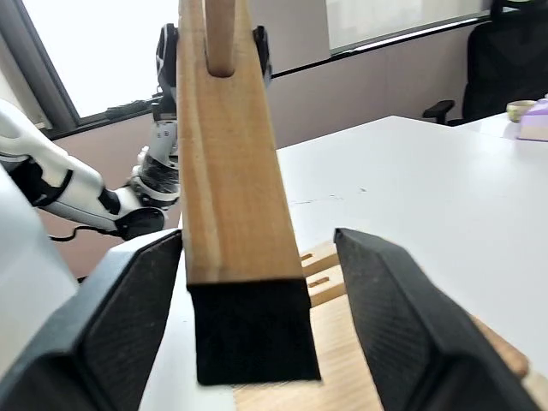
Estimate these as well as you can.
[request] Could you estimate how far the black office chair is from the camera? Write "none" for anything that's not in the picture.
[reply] 117.0 centimetres
